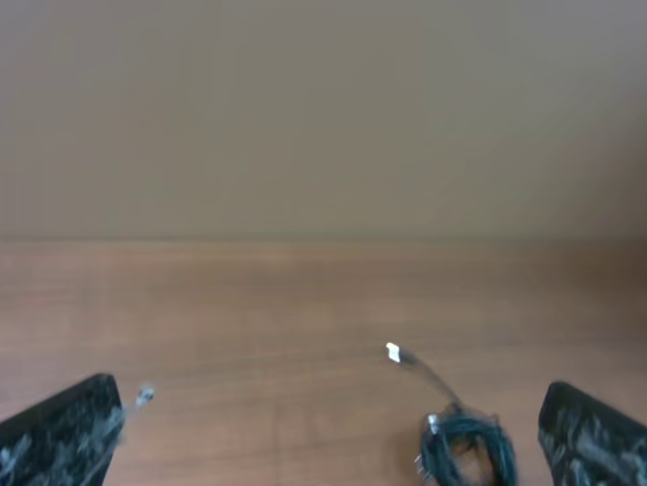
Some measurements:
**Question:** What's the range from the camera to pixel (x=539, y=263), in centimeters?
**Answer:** 69.9 centimeters

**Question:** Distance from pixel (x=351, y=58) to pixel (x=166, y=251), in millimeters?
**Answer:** 351 millimeters

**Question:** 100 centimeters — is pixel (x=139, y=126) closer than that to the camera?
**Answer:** yes

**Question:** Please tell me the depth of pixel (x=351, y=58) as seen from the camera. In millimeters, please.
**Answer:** 538 millimeters

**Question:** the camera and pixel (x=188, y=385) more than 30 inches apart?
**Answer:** no

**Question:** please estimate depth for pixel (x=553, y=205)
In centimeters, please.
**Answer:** 73.5 centimeters

